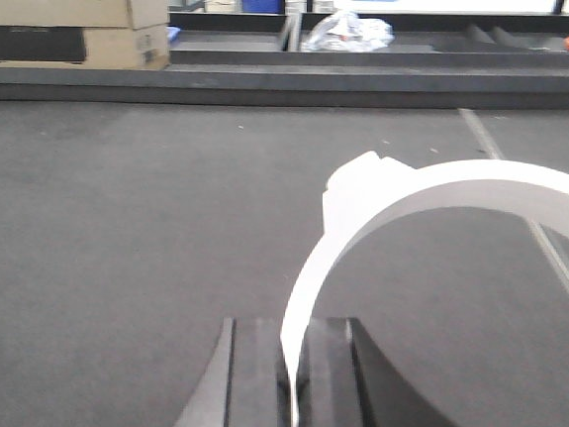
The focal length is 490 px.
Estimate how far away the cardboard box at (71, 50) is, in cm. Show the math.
Actual span ≈ 8.9 cm
Opposite edges: (71, 27), (71, 67)
Apparent span = 67 - 27 = 40 px
Distance = focal length * actual span / apparent span = 490 * 8.9 / 40 = 109.0 cm
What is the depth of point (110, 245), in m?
0.651
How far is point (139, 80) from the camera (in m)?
1.090
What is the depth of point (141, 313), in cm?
54.2
